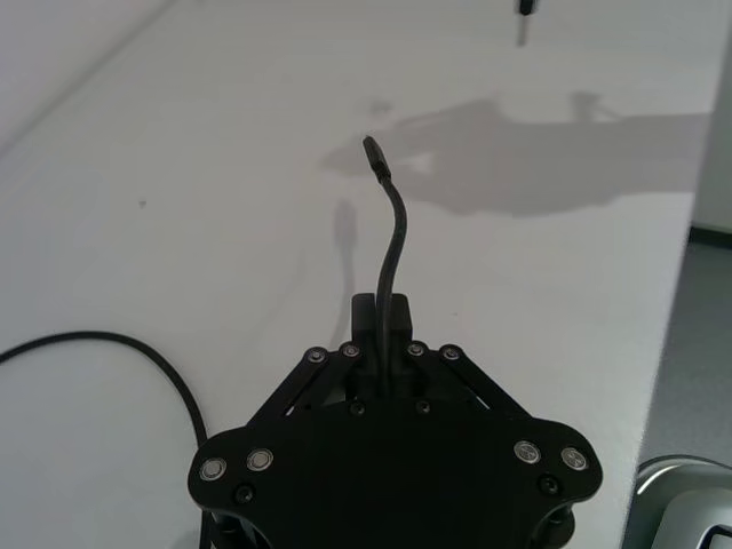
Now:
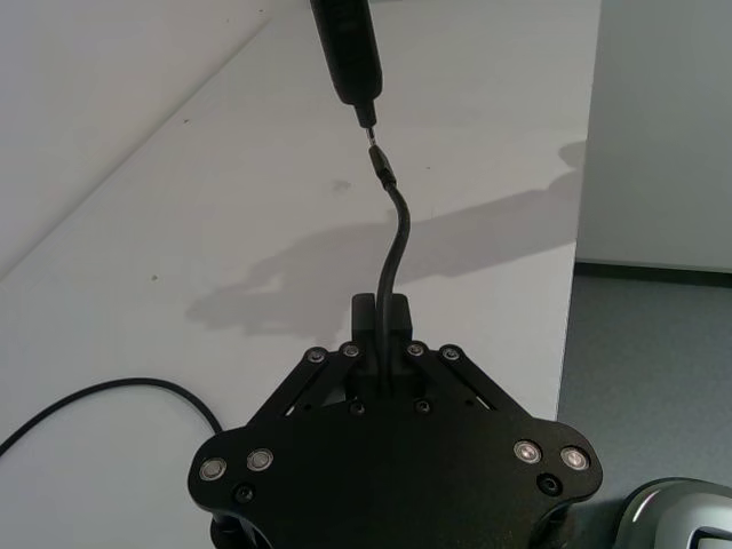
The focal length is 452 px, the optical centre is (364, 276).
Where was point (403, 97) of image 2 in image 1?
out of view
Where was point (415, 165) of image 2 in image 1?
[514, 56]
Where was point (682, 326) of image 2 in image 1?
out of view
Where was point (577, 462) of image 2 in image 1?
on the gripper
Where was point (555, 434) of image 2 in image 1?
on the gripper
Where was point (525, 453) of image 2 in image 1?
on the gripper
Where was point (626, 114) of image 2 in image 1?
out of view
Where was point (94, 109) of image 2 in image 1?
out of view
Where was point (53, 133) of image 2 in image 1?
out of view
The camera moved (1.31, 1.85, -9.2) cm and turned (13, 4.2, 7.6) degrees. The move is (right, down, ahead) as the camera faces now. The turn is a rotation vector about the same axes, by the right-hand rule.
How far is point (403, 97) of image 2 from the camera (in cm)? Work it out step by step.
Match in image 1: out of view, so can't triangulate
Depth ≈ 51.6 cm
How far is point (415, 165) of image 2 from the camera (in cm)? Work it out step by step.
Match in image 1: (514, 56)
Lens distortion: small
Corrected for the turn = (514, 56) rotated by (-13, -4.2, -7.6) degrees = (447, 161)
Parallax in x = 447 - 415 = 32 px
Pixels from centre = 447 - 364 = 83 px
Depth = (focal length · move right - pixels from centre · move ahead) / parallax = (452 · 1.31 - 83 · (-9.2)) / 32 = (592.12 - (-763.6)) / 32 = 1355.72 / 32 = 42.4 cm
